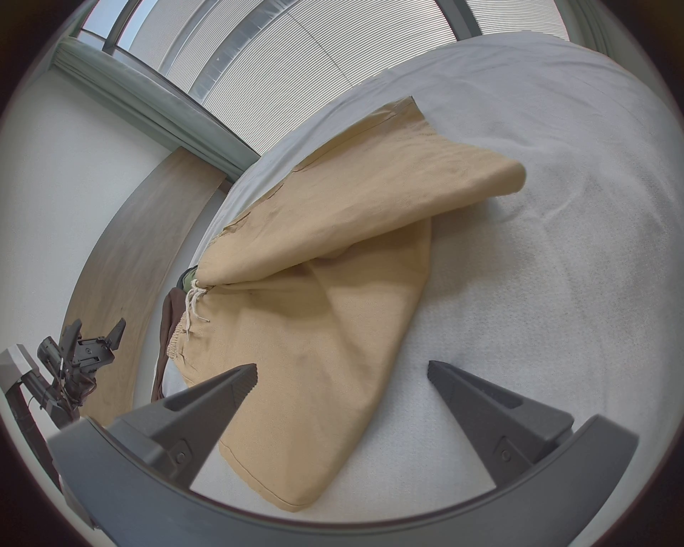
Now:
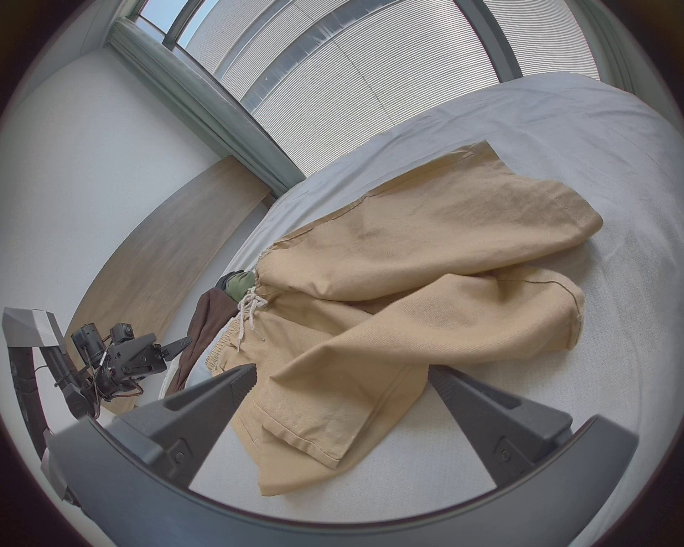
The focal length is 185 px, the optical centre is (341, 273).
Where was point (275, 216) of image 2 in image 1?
[230, 203]
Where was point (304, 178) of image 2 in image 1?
[258, 159]
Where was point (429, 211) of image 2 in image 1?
[340, 181]
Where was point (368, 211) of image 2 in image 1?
[291, 189]
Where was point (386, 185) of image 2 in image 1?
[311, 158]
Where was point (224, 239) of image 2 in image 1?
[185, 235]
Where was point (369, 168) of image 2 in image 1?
[309, 141]
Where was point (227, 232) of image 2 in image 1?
[187, 226]
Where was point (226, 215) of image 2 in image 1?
[183, 209]
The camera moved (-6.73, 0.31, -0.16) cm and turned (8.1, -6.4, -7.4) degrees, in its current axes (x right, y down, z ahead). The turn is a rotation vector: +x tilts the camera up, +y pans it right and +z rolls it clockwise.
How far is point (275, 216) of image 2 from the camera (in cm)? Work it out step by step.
Same point in image 1: (230, 203)
Lens distortion: too large to triangulate
Estimated depth ≈ 84.9 cm
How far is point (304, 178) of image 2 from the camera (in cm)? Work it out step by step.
Same point in image 1: (258, 159)
Lens distortion: too large to triangulate
Estimated depth ≈ 112.3 cm
